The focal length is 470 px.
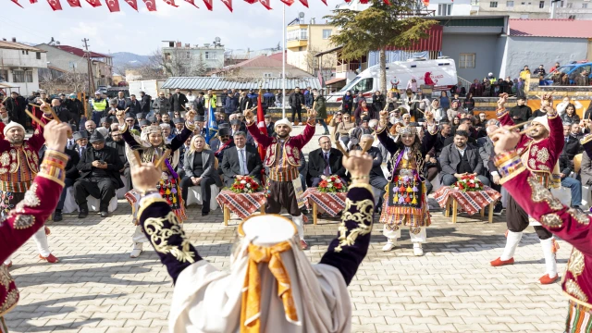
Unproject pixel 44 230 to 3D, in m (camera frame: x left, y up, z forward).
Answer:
(3.71, -0.95, 6.88)

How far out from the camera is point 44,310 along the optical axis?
5.29 metres

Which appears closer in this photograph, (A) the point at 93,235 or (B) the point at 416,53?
(A) the point at 93,235

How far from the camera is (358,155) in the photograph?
260cm

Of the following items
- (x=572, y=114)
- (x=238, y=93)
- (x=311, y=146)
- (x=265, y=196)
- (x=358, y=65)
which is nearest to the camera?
(x=265, y=196)

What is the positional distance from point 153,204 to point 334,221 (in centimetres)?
696

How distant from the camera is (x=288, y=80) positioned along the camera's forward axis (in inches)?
1535

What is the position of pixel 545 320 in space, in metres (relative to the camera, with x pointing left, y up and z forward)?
(-2.69, -1.66, 5.02)

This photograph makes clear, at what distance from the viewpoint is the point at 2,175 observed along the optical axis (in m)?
6.54

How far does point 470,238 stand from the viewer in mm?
8000

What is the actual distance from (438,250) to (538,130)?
2.79m

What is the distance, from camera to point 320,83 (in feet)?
111

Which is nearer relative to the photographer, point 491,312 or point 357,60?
point 491,312

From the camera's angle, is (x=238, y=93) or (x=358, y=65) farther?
(x=358, y=65)

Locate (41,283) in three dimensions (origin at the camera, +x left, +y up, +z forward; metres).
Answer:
(3.33, -1.53, 6.08)

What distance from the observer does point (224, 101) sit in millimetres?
23594

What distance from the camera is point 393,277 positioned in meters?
6.25

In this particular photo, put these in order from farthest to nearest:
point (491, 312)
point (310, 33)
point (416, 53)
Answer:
point (310, 33) > point (416, 53) > point (491, 312)

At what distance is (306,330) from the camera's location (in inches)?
79.8

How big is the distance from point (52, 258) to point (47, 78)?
194 ft

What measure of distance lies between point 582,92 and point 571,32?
41.1 feet

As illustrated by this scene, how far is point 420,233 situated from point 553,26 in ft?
104

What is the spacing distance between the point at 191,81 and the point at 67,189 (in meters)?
29.5
